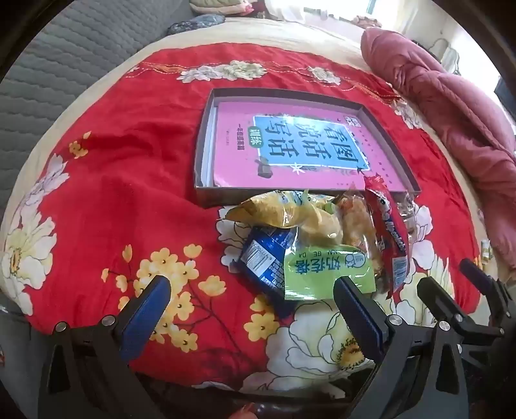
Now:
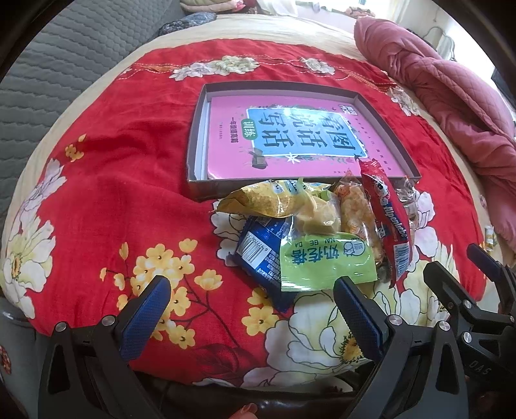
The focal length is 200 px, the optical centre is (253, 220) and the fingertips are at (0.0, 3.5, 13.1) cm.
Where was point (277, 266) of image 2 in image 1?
[281, 275]
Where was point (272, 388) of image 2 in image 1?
[269, 393]
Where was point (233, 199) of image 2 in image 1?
[241, 209]
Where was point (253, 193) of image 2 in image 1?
[262, 204]
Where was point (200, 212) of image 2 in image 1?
[205, 219]
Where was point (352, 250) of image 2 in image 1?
[353, 262]
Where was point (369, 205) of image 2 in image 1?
[370, 219]
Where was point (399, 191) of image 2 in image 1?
[399, 205]
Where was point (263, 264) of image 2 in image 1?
[267, 273]
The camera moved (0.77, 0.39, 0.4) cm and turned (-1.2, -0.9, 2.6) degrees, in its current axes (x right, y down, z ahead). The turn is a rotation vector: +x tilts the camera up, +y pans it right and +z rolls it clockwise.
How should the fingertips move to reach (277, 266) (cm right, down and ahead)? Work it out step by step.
Match in image 1: (281, 275)
Lens distortion: small
Without the rotation = (281, 275) rotated by (1.2, 0.9, -2.6) degrees = (286, 269)
Shift in x = 286 - 277 = 9 px, too small to triangulate
Depth by eye ≈ 15.3 cm
Right of the camera = (x - centre x) · depth / focal length = (277 - 253) · 15.3 / 200 = 1.8 cm
Down from the camera = (y - centre y) · depth / focal length = (266 - 220) · 15.3 / 200 = 3.5 cm
From the fingertips = (right, down, depth) - fingertips = (1.8, 3.5, 15.3) - (0.0, 3.5, 13.1) = (1.8, 0.0, 2.2) cm
Between the fingers? no
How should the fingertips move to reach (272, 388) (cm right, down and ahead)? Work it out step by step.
Match in image 1: (269, 393)
Lens distortion: too large to triangulate
Depth by eye ≈ 13.6 cm
Right of the camera ≈ 1.7 cm
Down from the camera ≈ 15.6 cm
From the fingertips = (right, down, depth) - fingertips = (1.7, 15.6, 13.6) - (0.0, 3.5, 13.1) = (1.7, 12.1, 0.5) cm
Between the fingers? no
